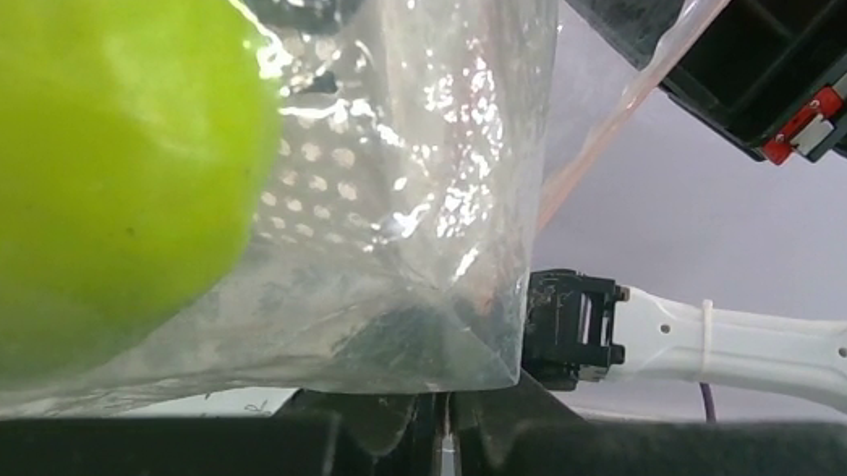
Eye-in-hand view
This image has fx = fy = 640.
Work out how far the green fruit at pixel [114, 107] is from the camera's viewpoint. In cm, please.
about 6.4cm
